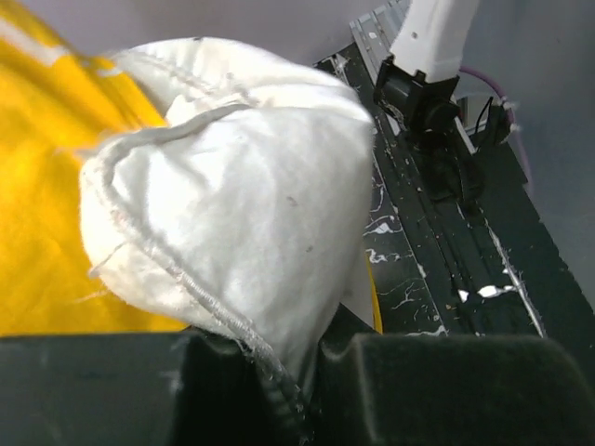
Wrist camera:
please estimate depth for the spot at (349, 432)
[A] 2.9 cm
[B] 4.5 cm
[A] 2.9 cm
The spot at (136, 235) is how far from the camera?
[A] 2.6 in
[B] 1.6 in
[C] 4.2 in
[A] 2.6 in
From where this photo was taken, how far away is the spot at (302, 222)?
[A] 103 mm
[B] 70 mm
[B] 70 mm
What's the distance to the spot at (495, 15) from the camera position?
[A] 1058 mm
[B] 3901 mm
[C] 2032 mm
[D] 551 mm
[D] 551 mm
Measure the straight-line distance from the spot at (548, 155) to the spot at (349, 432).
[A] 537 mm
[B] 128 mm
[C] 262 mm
[A] 537 mm
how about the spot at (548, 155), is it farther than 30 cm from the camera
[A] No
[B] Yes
[B] Yes
